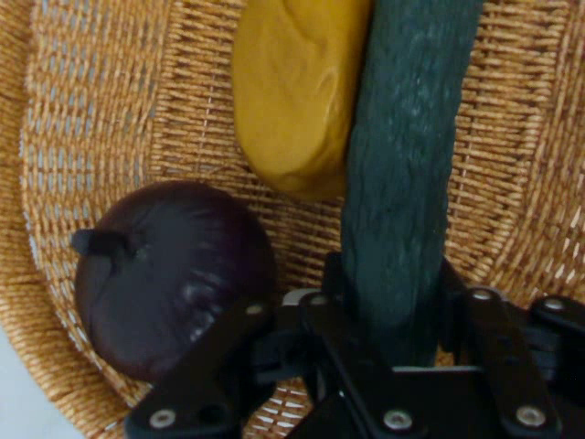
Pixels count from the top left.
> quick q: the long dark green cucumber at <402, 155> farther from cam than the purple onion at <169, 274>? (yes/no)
No
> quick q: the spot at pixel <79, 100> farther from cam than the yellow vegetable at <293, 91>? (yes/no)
Yes
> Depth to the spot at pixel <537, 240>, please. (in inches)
It's 8.6 inches away.
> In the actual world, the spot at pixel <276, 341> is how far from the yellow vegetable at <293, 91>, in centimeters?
Approximately 9.7 centimeters.
